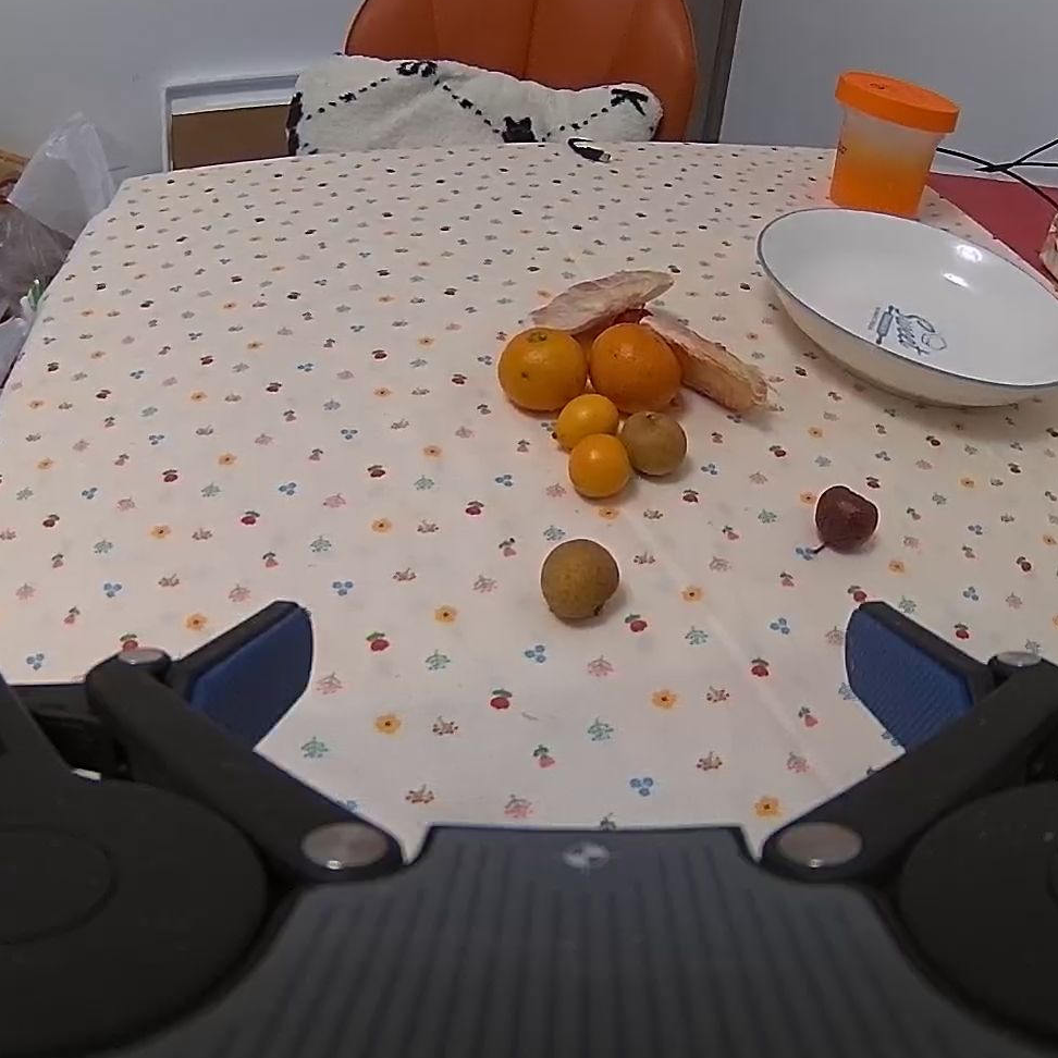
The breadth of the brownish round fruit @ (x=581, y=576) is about 26 millimeters.
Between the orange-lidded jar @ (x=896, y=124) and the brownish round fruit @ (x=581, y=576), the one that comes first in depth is the brownish round fruit.
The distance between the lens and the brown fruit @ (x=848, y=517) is 301 millimeters.
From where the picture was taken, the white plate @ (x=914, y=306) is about 478 millimeters away.
